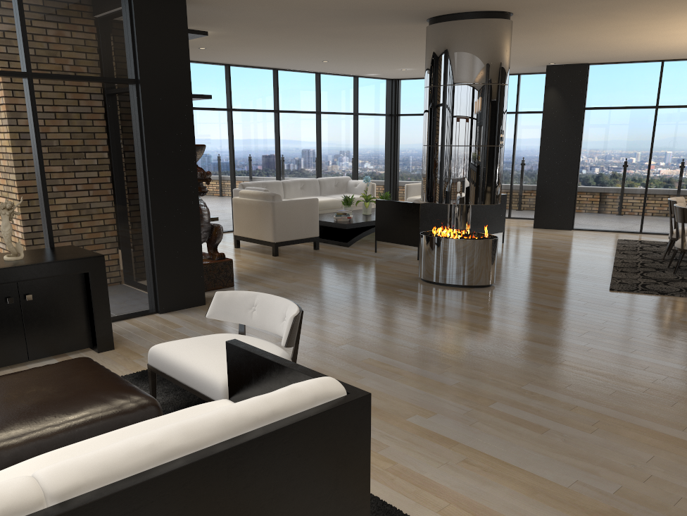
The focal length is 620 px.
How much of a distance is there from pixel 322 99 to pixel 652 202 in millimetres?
6102

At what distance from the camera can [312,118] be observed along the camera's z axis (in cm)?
1193

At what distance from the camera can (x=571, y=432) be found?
11.0 ft

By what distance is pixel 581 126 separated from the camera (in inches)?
420

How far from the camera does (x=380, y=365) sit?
4399mm

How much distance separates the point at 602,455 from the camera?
3.10 metres

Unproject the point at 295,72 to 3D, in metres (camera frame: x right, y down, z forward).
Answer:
(-0.87, -3.30, 11.52)

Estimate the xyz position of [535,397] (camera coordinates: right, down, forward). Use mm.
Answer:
(1203, 871, 3836)

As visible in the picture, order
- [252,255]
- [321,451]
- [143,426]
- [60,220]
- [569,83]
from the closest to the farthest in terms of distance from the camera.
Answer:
[321,451]
[143,426]
[60,220]
[252,255]
[569,83]

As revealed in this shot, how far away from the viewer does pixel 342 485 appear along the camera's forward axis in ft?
6.56

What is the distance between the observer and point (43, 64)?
4.93 m

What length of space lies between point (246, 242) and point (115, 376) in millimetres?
6862

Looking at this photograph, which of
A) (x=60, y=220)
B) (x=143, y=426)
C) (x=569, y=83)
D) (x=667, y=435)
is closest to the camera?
(x=143, y=426)

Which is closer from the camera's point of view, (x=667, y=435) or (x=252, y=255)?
(x=667, y=435)

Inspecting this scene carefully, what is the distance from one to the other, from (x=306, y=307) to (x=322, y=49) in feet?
14.5

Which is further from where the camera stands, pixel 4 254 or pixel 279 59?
pixel 279 59

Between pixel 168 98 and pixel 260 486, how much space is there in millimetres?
4503

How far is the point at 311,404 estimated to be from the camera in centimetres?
192

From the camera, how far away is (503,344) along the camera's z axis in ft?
15.9

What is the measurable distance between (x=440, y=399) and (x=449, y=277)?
10.1 ft

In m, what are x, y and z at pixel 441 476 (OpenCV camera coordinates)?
(0.47, 1.05, 2.90)

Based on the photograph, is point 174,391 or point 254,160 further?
point 254,160

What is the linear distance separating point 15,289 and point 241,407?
3.19 m
